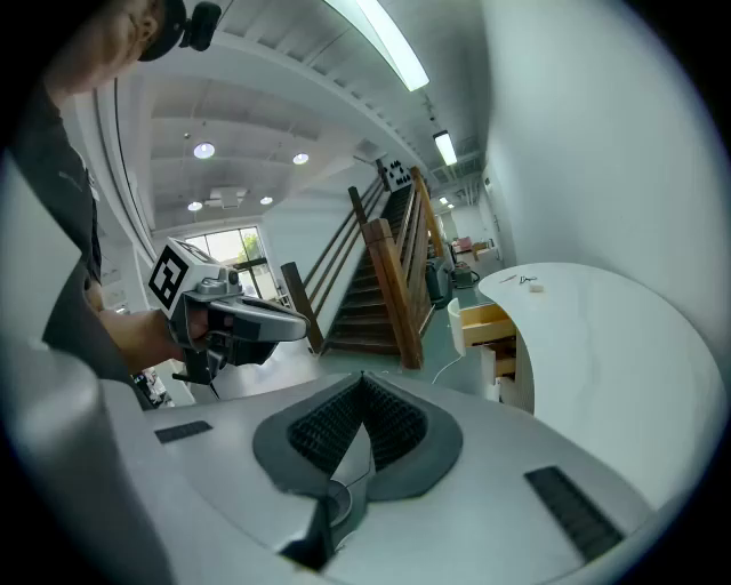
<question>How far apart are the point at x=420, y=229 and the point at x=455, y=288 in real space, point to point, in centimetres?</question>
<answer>Roughly 147.3 centimetres.</answer>
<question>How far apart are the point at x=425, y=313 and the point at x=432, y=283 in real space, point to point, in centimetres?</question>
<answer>Roughly 54.2 centimetres.</answer>
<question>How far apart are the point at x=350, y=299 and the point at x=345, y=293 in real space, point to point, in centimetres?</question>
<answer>Roughly 14.2 centimetres.</answer>
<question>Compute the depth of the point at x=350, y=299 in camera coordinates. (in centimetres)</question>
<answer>278.2 centimetres.</answer>
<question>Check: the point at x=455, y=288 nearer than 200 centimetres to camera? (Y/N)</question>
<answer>N</answer>
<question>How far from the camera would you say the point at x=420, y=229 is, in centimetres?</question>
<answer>The point at x=420, y=229 sits about 227.3 centimetres away.</answer>
